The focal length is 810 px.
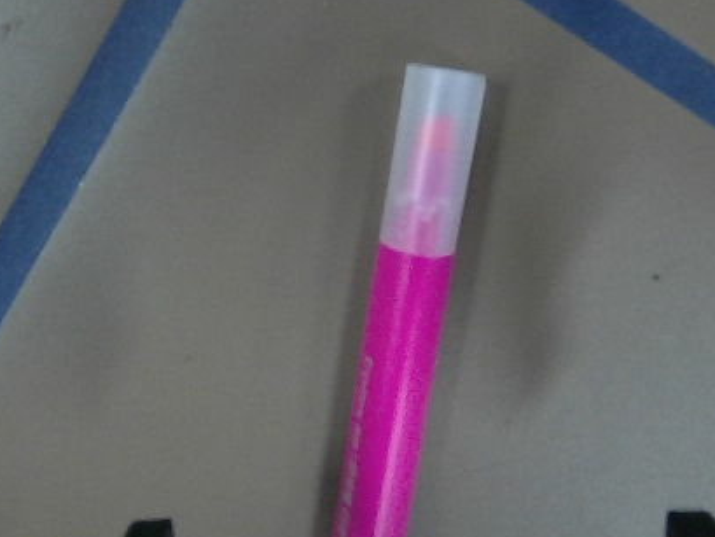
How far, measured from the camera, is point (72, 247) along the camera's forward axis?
0.171 meters

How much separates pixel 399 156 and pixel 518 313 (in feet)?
0.139

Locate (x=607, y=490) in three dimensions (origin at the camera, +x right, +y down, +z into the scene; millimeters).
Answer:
(55, 49, 181)

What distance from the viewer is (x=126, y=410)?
0.589 feet

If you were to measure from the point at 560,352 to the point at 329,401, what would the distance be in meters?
0.051

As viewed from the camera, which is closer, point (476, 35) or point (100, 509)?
point (476, 35)

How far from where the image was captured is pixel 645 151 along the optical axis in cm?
16.3

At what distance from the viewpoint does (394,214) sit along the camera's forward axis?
0.531ft

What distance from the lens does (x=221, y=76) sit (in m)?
0.162

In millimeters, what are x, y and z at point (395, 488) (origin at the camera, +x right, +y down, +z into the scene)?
(8, 46, 171)

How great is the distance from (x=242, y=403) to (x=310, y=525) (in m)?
0.033

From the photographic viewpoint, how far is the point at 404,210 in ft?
0.526

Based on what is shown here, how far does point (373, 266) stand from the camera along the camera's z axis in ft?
0.560

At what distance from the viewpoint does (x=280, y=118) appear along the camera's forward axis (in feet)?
0.538

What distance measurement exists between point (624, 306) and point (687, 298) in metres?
0.013

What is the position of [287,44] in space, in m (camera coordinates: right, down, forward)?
(-0.014, -0.045, 0.160)

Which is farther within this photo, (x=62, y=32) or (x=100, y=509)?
(x=100, y=509)

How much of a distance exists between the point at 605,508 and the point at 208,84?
0.410 feet

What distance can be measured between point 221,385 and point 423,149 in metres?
0.068

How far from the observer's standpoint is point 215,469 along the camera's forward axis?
18.2 centimetres
